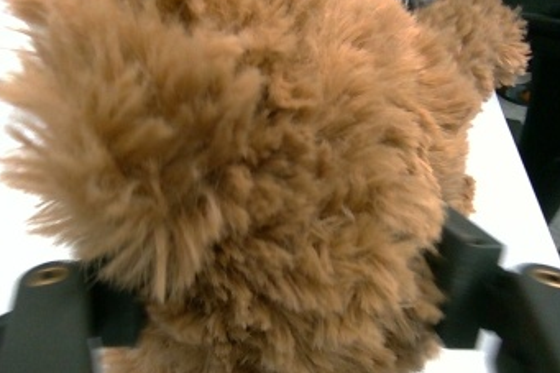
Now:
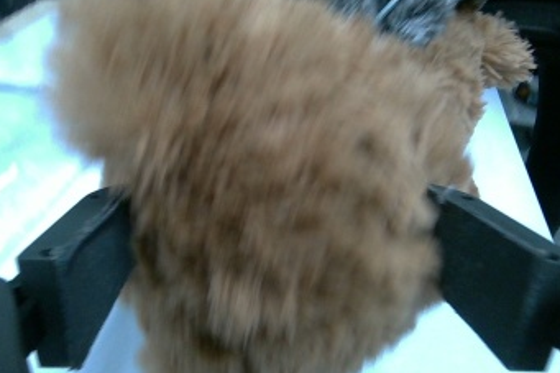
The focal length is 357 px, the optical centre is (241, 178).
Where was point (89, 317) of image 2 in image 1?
on the gripper
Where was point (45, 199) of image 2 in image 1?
out of view
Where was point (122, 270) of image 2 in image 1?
on the gripper
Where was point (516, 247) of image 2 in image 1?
on the gripper
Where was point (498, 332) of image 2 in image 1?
on the gripper
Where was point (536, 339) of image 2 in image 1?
on the gripper
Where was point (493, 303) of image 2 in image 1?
on the gripper
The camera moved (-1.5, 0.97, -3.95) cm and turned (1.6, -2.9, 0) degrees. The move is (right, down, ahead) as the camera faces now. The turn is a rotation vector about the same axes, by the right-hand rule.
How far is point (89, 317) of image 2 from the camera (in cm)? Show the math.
Same point in image 1: it moves with the camera, so can't triangulate
Estimated depth ≈ 7.1 cm
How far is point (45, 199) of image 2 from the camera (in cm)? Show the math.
Same point in image 1: out of view, so can't triangulate
Estimated depth ≈ 23.2 cm
